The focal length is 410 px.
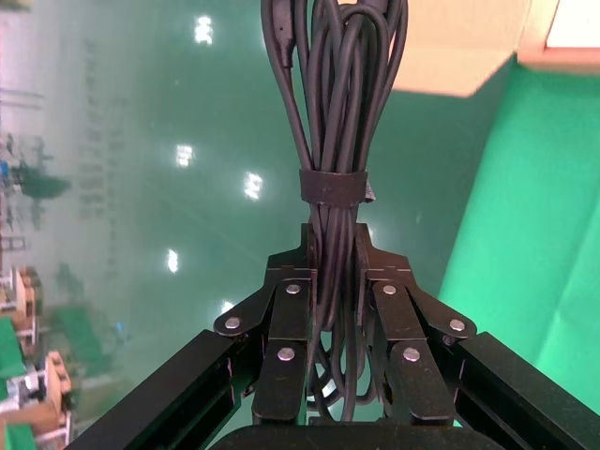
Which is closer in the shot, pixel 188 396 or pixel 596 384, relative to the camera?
pixel 188 396

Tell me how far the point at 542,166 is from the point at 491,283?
0.130 m

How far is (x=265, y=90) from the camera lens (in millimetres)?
626

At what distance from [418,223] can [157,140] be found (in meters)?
0.645

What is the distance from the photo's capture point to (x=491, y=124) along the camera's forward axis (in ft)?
1.350

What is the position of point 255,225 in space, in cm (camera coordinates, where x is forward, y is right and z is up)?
(67.1, -7.2, -0.1)

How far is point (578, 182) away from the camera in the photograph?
0.360 metres

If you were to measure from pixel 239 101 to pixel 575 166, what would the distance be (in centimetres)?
49.1

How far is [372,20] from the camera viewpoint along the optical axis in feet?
0.403

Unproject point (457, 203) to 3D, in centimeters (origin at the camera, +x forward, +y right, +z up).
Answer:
(44.6, 17.5, 2.3)

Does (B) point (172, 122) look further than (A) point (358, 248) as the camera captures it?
Yes

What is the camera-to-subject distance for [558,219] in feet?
1.229

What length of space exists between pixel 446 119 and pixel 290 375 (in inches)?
16.51

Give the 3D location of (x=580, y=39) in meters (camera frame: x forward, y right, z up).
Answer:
(0.348, 0.246, 0.162)

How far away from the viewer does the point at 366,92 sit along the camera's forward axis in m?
0.134

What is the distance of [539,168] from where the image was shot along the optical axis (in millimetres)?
383

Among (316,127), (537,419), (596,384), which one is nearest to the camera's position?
(537,419)

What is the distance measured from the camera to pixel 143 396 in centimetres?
8.6

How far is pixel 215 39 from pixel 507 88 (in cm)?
50.6

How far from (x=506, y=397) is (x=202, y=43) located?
0.775 metres

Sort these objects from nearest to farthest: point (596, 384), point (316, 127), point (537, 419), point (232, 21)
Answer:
point (537, 419), point (316, 127), point (596, 384), point (232, 21)

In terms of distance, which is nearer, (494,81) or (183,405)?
(183,405)

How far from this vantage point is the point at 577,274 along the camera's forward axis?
0.367 meters
